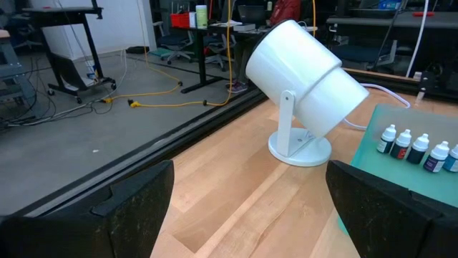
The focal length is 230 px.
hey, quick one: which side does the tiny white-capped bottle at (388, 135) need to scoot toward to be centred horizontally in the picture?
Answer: left
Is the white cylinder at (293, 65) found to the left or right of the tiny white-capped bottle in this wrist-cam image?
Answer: left
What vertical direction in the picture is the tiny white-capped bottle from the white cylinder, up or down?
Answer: down
